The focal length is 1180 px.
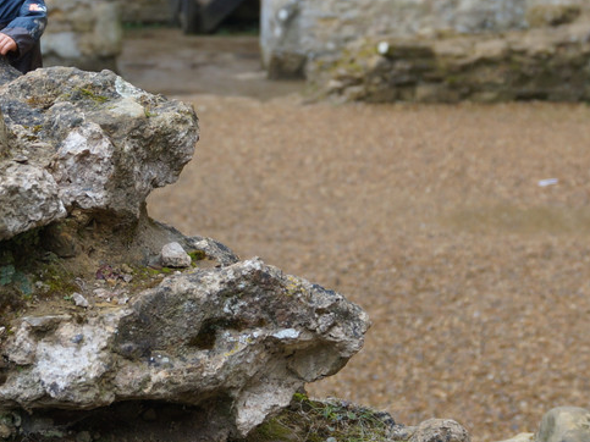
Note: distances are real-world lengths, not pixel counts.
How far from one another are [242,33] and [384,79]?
6122 millimetres

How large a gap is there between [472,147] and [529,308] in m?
3.33

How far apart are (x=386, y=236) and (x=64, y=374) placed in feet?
16.5

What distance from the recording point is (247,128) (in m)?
9.75

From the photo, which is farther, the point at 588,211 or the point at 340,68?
the point at 340,68

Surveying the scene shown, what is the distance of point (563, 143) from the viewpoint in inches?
353

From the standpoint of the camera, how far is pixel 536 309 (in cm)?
570

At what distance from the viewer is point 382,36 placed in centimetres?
1139

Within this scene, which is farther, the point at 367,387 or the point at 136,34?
the point at 136,34

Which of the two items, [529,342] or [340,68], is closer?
[529,342]

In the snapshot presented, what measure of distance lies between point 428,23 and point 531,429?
335 inches

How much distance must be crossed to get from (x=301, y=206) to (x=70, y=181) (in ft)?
17.6

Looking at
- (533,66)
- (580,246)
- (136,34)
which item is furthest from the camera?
(136,34)

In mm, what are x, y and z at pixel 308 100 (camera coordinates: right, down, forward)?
(118, -1101, 10834)

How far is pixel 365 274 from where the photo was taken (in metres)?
6.22

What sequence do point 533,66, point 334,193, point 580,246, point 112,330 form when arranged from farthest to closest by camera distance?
1. point 533,66
2. point 334,193
3. point 580,246
4. point 112,330

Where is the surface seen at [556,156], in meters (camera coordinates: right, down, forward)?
(1.85, -0.46, 8.57)

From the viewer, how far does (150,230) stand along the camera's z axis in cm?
241

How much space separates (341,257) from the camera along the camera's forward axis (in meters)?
6.49

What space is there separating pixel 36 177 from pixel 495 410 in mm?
3082

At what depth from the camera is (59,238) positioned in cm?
217

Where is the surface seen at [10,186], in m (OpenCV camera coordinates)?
(-0.48, -0.06, 1.96)

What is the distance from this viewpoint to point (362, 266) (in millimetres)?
6323
